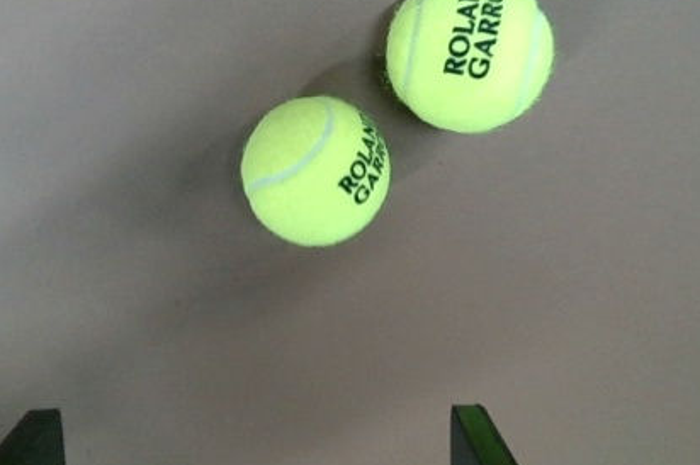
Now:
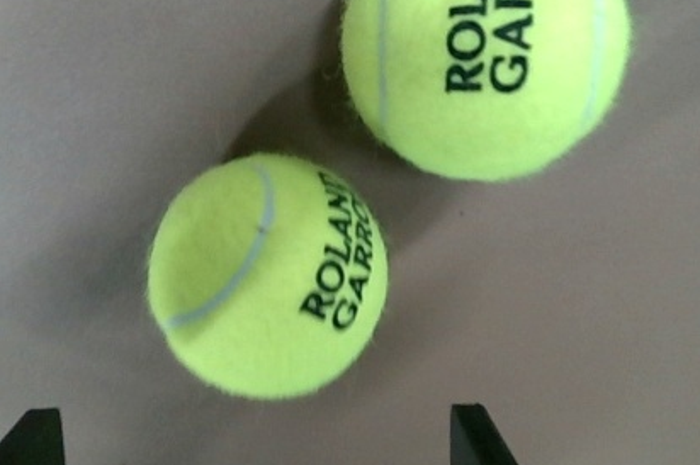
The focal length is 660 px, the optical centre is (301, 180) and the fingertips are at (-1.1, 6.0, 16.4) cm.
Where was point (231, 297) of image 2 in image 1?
[299, 171]
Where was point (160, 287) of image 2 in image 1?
[254, 160]
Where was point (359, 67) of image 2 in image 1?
[396, 51]
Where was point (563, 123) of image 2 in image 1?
[505, 101]
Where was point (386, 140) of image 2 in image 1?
[403, 98]
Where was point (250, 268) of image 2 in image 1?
[313, 156]
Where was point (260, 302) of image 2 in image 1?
[316, 176]
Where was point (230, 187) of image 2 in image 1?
[307, 109]
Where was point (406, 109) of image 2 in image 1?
[420, 80]
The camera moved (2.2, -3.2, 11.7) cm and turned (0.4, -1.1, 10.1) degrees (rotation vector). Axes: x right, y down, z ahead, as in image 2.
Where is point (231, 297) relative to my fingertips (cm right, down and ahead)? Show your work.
Same point in image 1: (299, 171)
Lens distortion: small
Without the rotation = (299, 171) rotated by (-0.4, 1.1, -10.1) degrees = (310, 175)
Disparity in y = 175 - 297 = -122 px
Pixels from centre = 175 - 180 = -5 px
Depth = (focal length × move down - pixels from centre × move ahead) / disparity = (660 × (-3.2) - (-5) × 11.7) / (-122) = (-2112 - (-58.5)) / (-122) = -2053.5 / (-122) = 16.8 cm
Right of the camera = (x - centre x) × depth / focal length = (231 - 301) × 16.8 / 660 = -1.8 cm
Down from the camera = (y - centre y) × depth / focal length = (297 - 180) × 16.8 / 660 = 3.0 cm
From the fingertips = (right, down, depth) - fingertips = (-1.8, 3.0, 16.8) - (-1.1, 6.0, 16.4) = (-0.7, -3.0, 0.4) cm
If I closed now, would that point be between the fingertips? no
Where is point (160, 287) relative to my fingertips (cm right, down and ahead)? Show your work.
Same point in image 1: (254, 160)
Lens distortion: small
Without the rotation = (254, 160) rotated by (-0.4, 1.1, -10.1) degrees = (264, 172)
Disparity in y = 172 - 287 = -115 px
Pixels from centre = 172 - 180 = -8 px
Depth = (focal length × move down - pixels from centre × move ahead) / disparity = (660 × (-3.2) - (-8) × 11.7) / (-115) = (-2112 - (-93.6)) / (-115) = -2018.4 / (-115) = 17.6 cm
Right of the camera = (x - centre x) × depth / focal length = (160 - 301) × 17.6 / 660 = -3.8 cm
Down from the camera = (y - centre y) × depth / focal length = (287 - 180) × 17.6 / 660 = 2.9 cm
From the fingertips = (right, down, depth) - fingertips = (-3.8, 2.9, 17.6) - (-1.1, 6.0, 16.4) = (-2.7, -3.1, 1.2) cm
If I closed now, would that point be between the fingertips? no
